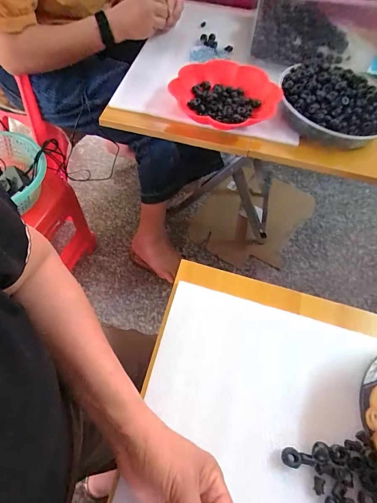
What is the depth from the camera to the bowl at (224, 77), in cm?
62.1
